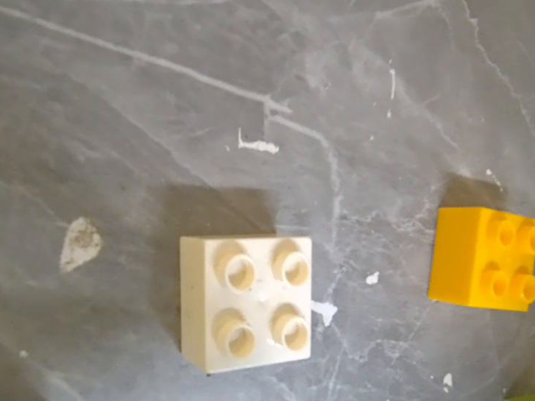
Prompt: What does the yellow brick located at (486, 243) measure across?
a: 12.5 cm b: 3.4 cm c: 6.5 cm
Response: b: 3.4 cm

